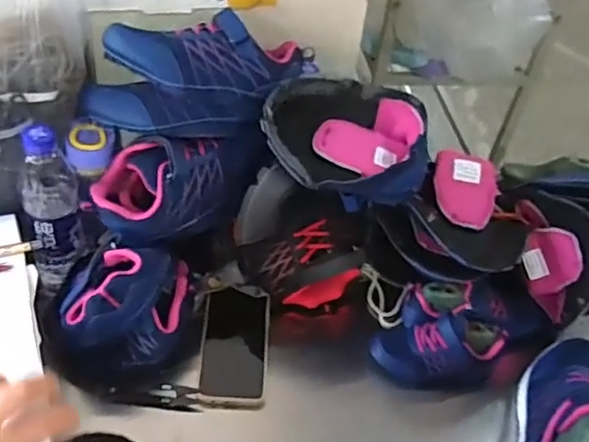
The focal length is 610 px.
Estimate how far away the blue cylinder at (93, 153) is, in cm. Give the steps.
Opposite edges: (90, 122), (90, 178)
Real size: about 6.4 cm
Apparent size = 178 - 122 = 56 px
Depth = focal length * real size / apparent size = 610 * 6.4 / 56 = 69.7 cm
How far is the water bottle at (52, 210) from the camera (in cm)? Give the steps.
Opposite edges: (25, 127), (59, 289)
Real size: about 19.1 cm
Apparent size = sqrt((59 - 25)^2 + (289 - 127)^2) = 166 px
Depth = focal length * real size / apparent size = 610 * 19.1 / 166 = 70.2 cm
